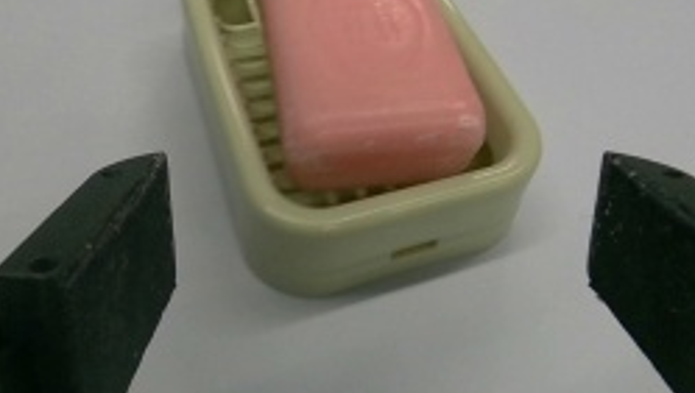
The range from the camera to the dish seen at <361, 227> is 0.150 meters.
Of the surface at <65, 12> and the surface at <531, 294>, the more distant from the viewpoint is the surface at <65, 12>.
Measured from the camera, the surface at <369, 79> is 0.158 meters away.
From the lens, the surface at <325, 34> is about 0.166 meters away.
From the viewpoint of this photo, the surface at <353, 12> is 0.171 meters away.
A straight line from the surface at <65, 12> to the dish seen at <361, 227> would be 0.157 meters long.
